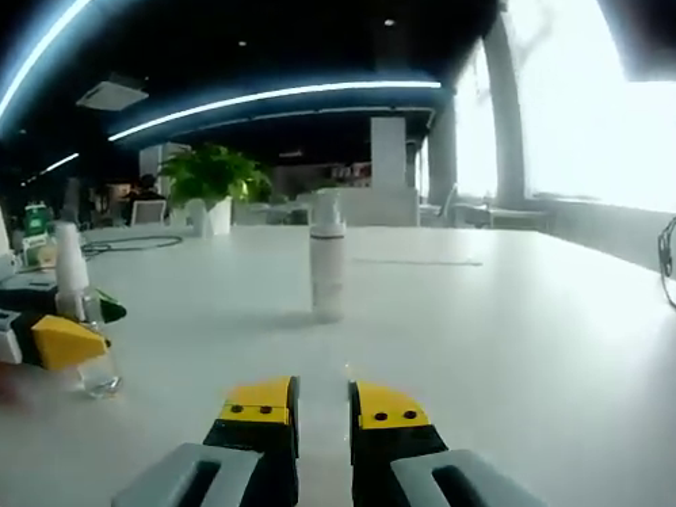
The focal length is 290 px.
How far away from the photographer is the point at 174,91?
3046 millimetres

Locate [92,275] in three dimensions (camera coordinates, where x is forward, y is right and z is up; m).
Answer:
(0.387, -0.452, -0.046)

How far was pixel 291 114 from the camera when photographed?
14.445 feet

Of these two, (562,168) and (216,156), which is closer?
(216,156)

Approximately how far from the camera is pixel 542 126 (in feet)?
4.819

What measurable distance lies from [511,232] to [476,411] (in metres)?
1.019

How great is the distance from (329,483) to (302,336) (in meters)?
0.150

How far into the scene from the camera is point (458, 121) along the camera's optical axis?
3.383 metres

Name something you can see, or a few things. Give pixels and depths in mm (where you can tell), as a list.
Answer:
- monitor (664,21)
- clamped bottle (98,373)
- potted plant (212,178): 797 mm
- cover (328,210): 257 mm

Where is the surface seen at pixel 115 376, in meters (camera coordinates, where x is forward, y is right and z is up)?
(0.147, -0.159, -0.090)

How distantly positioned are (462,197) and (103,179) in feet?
18.215

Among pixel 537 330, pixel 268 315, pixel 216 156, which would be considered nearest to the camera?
pixel 537 330

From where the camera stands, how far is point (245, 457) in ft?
0.174

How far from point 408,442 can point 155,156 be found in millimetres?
5675

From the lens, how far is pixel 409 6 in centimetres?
188.6

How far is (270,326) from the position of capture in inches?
10.17

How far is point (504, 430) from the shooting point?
112 millimetres

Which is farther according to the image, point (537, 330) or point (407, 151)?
point (407, 151)
